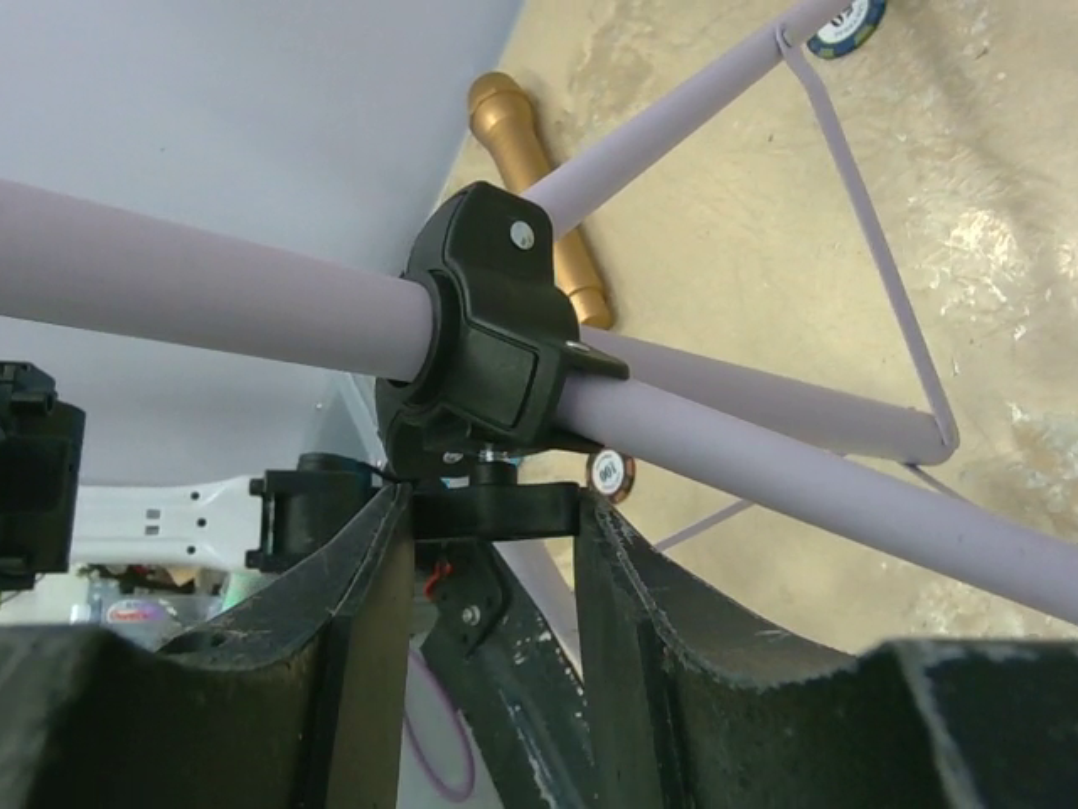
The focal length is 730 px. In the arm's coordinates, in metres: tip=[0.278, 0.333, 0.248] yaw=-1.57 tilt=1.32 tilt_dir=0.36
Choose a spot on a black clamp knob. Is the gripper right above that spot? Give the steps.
Black clamp knob: pixel (497, 503)
Where the gripper would land: (981, 597)
Error right in the image: about 0.007 m, after correcting for the viewing angle (in raw pixels, the point is left of the landing spot)
Error up in the image: about 0.006 m
Image right, in the arm's axes = (cos(yaw), sin(yaw)) = (cos(-1.57), sin(-1.57)) = (0.001, -1.000)
Image up, in the arm's axes = (-sin(yaw), cos(yaw)) = (1.000, 0.001)
Move = error right * image right + error up * image up = 0.007 * (0.001, -1.000) + 0.006 * (1.000, 0.001) = (0.006, -0.007) m
Goal = tip + move = (0.278, 0.333) + (0.006, -0.007) = (0.284, 0.326) m
Distance to move = sqrt(0.006^2 + (-0.007)^2) = 0.009 m
Lined up (within 0.02 m)? 0.009 < 0.02, so yes
